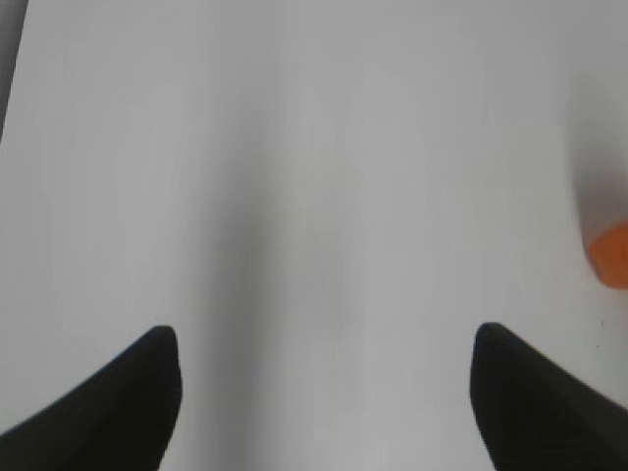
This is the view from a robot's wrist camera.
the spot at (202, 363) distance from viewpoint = 43.7 centimetres.
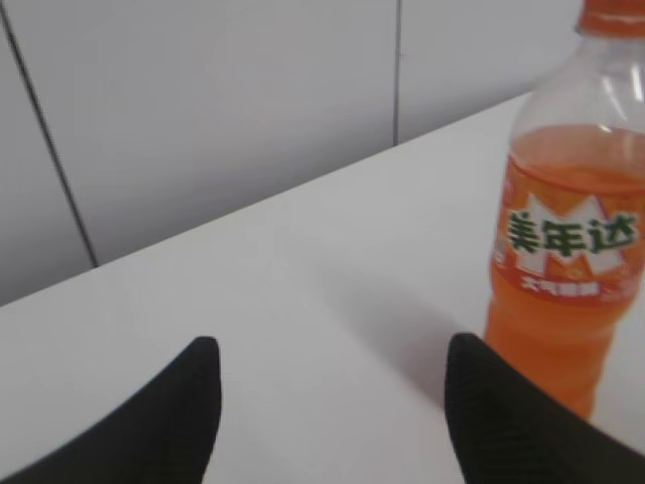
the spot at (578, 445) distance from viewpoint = 7.5 centimetres.
